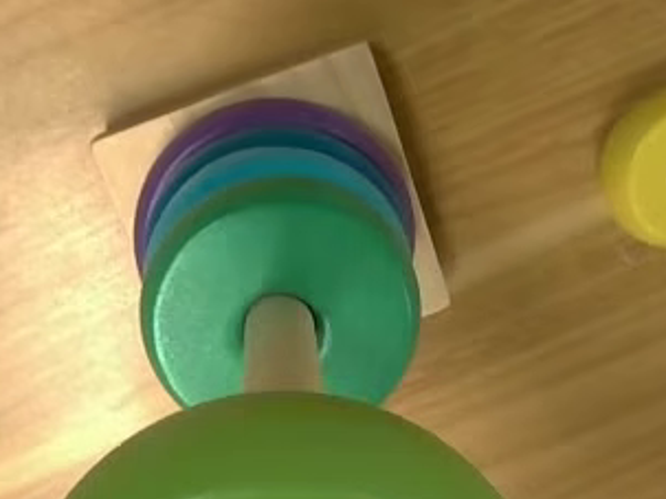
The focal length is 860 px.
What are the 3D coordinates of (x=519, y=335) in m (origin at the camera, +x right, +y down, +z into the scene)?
(0.062, 0.029, 0.291)

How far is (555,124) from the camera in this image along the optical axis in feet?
0.89

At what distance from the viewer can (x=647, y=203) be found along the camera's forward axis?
261 millimetres

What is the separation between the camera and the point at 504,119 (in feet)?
0.88

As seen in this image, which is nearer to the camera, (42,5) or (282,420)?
(282,420)

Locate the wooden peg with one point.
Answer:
(282, 348)

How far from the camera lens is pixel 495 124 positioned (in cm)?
26.9

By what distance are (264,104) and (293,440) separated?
0.535ft

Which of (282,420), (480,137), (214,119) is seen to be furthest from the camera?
(480,137)

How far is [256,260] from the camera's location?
0.521 ft

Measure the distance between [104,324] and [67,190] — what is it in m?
0.05

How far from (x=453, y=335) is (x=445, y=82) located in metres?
0.08

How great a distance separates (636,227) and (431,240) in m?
0.06

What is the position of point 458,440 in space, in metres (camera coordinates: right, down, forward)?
(0.043, 0.066, 0.301)

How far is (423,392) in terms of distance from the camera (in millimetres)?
294

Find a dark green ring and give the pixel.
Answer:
[214,295]

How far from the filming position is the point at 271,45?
0.26 m

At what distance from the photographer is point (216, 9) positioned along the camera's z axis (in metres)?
0.25

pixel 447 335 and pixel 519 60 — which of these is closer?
pixel 519 60
